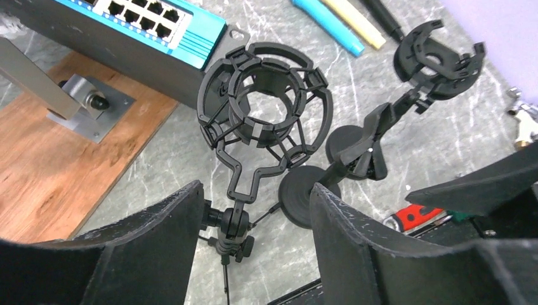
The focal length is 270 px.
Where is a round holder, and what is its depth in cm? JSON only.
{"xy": [303, 176], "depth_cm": 47.9}
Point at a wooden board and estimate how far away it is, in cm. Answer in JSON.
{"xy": [62, 171], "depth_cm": 41.6}
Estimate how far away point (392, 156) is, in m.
0.538
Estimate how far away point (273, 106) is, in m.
0.540
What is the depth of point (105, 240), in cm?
7.0
